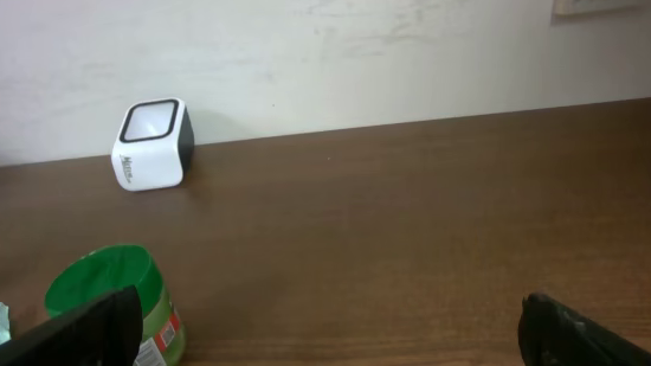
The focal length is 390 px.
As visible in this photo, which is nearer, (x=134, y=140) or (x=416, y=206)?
(x=416, y=206)

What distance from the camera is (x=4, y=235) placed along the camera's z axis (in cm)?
46.7

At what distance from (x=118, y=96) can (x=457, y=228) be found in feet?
1.766

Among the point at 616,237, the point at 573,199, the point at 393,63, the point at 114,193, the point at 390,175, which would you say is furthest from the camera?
the point at 393,63

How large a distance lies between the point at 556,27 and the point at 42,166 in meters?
0.844

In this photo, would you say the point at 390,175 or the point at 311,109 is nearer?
the point at 390,175

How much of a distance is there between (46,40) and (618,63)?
2.824 feet

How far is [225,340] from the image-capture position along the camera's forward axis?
30.0 centimetres

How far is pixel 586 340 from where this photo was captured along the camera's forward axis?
7.2cm

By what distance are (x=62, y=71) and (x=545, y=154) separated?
706 mm

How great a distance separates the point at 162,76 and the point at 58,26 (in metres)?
0.157

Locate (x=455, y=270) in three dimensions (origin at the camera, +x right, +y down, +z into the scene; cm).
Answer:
(11.3, 7.6, 33.8)

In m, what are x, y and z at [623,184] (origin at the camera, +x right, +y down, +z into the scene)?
(0.325, 0.001, 0.421)

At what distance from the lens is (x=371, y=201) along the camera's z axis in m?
0.442

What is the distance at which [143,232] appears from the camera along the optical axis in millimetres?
439

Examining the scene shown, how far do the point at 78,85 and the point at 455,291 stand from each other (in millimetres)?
613

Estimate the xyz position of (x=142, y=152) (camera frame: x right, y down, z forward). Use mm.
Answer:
(-239, -40, 497)

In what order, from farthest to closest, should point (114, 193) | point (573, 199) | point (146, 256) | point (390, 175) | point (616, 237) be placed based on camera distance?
1. point (114, 193)
2. point (390, 175)
3. point (573, 199)
4. point (616, 237)
5. point (146, 256)

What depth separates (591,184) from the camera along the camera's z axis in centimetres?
42.7

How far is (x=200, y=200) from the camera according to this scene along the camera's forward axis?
486 millimetres

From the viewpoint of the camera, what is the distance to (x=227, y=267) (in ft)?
1.224

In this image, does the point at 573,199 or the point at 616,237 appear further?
the point at 573,199

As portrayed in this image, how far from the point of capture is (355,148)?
0.566 metres
